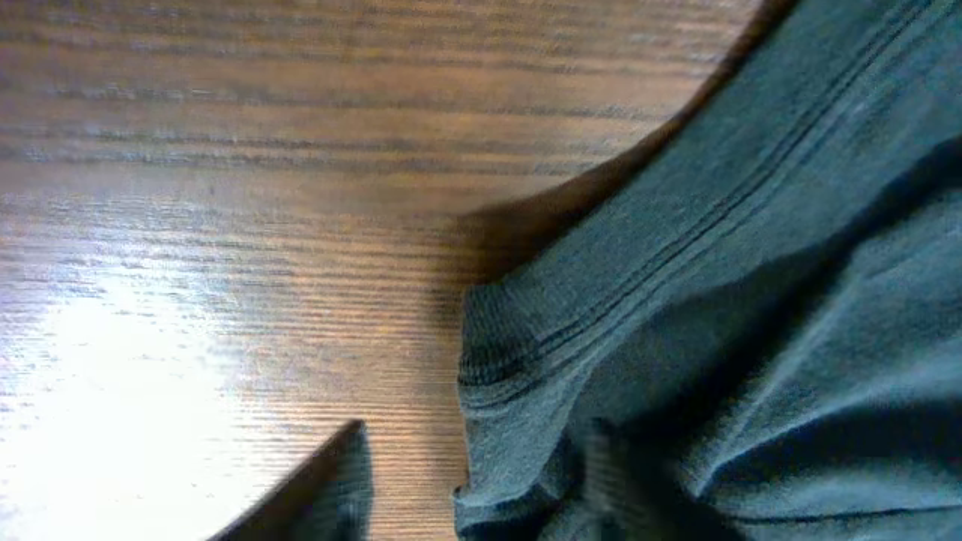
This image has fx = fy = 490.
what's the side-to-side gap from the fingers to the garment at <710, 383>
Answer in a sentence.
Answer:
The lateral shift required before the jaws line up with the garment at <710, 383> is 59 mm right.
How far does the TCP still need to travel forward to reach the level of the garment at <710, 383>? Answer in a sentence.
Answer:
Looking down the gripper's axis, the fingertips are behind the garment at <710, 383> by 28 mm.
